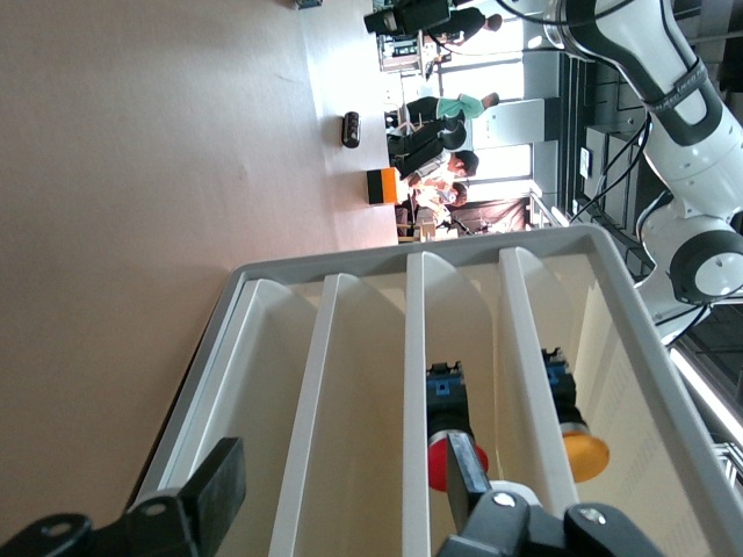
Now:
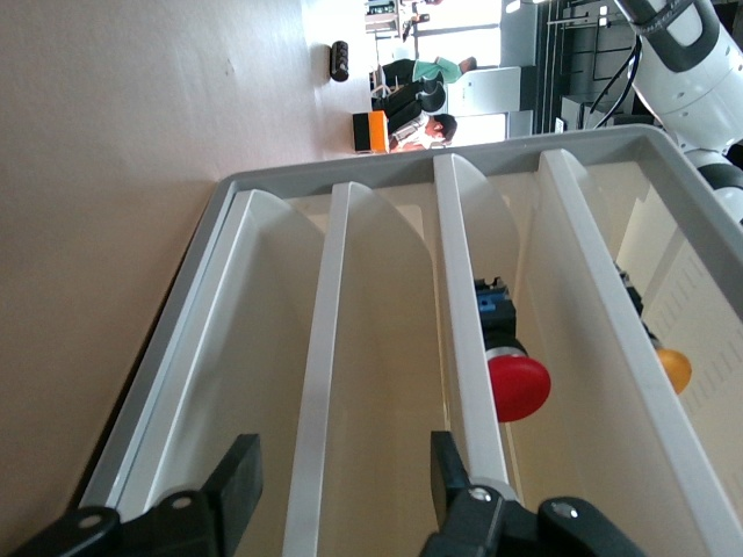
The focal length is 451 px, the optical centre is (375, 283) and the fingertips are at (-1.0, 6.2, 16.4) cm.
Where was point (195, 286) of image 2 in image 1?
[209, 364]
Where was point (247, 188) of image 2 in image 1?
[255, 278]
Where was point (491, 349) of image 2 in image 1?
[440, 432]
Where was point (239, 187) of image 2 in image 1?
[248, 277]
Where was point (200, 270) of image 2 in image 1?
[213, 351]
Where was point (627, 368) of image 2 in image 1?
[539, 454]
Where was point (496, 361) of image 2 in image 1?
[441, 441]
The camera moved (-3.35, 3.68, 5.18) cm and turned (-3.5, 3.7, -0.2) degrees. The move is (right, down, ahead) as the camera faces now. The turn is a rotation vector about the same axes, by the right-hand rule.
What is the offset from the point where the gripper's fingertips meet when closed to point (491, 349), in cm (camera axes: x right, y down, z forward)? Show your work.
Match in image 1: (440, 432)
Lens distortion: small
Without the rotation = (440, 432) rotated by (3.5, -3.7, 0.2) degrees = (409, 401)
Disparity in x = 409 − 491 = -82 px
Pixels from centre = 409 − 375 = 34 px
Depth = (focal length × move right − pixels from centre × move ahead) ÷ disparity = (451 × (-3.35) − 34 × 5.18) ÷ (-82) = (-1510.85 − 176.12) ÷ (-82) = -1686.97 ÷ (-82) = 20.6 cm
Right of the camera = (x − centre x) × depth ÷ focal length = (491 − 375) × 20.6 ÷ 451 = 5.3 cm
Down from the camera = (y − centre y) × depth ÷ focal length = (349 − 283) × 20.6 ÷ 451 = 3.0 cm
Offset = (right, down, depth) − fingertips = (5.3, 3.0, 20.6) − (-1.0, 6.2, 16.4) = (6.3, -3.2, 4.2) cm
Between the fingers? no
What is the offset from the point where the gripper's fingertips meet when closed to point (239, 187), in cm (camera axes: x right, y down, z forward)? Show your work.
Match in image 1: (248, 277)
Lens distortion: small
Without the rotation = (248, 277) rotated by (3.5, -3.7, 0.2) degrees = (216, 248)
Disparity in y = 248 − 187 = 61 px
Pixels from centre = 248 − 283 = -35 px
Depth = (focal length × move down − pixels from centre × move ahead) ÷ disparity = (451 × 3.68 − (-35) × 5.18) ÷ 61 = (1659.68 − (-181.3)) ÷ 61 = 1840.98 ÷ 61 = 30.2 cm
Right of the camera = (x − centre x) × depth ÷ focal length = (239 − 375) × 30.2 ÷ 451 = -9.1 cm
Down from the camera = (y − centre y) × depth ÷ focal length = (187 − 283) × 30.2 ÷ 451 = -6.4 cm
Offset = (right, down, depth) − fingertips = (-9.1, -6.4, 30.2) − (-1.0, 6.2, 16.4) = (-8.1, -12.6, 13.8) cm
Between the fingers? no
